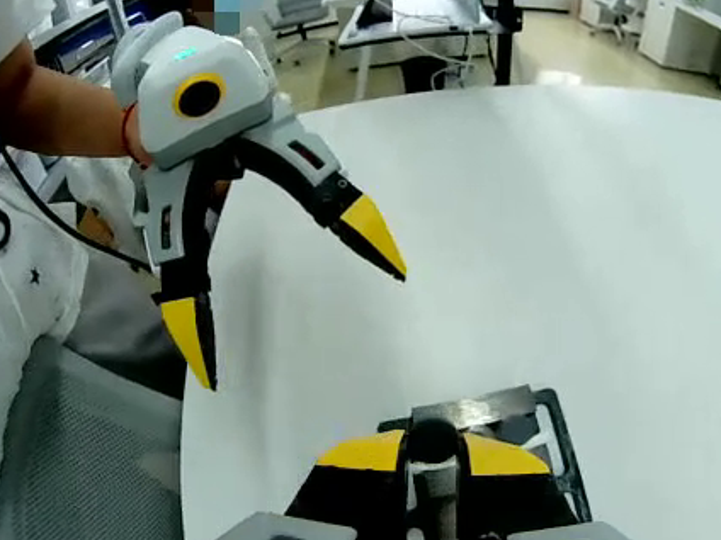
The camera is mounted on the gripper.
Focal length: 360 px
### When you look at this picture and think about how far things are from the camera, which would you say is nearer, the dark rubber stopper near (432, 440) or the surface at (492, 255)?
dark rubber stopper near (432, 440)

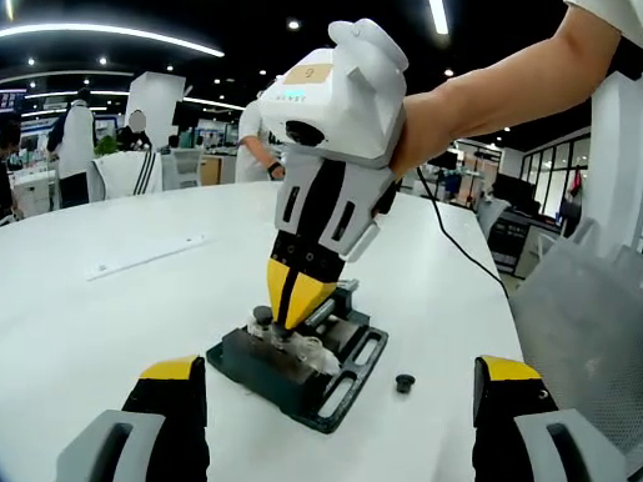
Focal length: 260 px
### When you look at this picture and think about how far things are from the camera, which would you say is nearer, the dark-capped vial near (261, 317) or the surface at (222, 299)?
dark-capped vial near (261, 317)

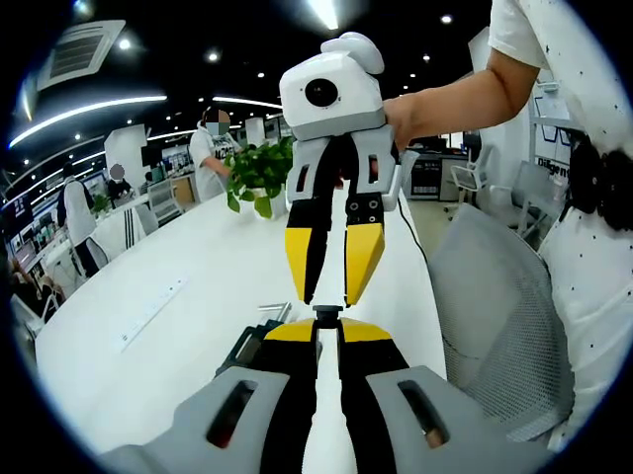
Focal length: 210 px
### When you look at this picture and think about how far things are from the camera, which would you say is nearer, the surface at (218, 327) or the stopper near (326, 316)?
stopper near (326, 316)

